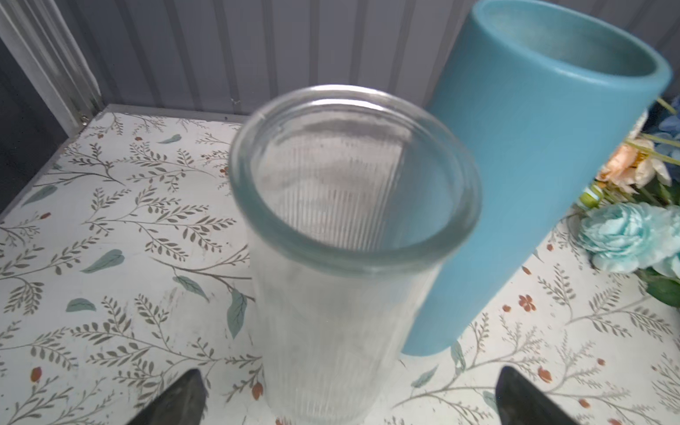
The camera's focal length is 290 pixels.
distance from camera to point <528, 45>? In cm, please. 13.6 centimeters
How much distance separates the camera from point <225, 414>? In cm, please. 20.8 centimeters
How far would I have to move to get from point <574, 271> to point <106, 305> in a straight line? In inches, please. 17.5 inches
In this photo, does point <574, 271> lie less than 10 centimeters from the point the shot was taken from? nope
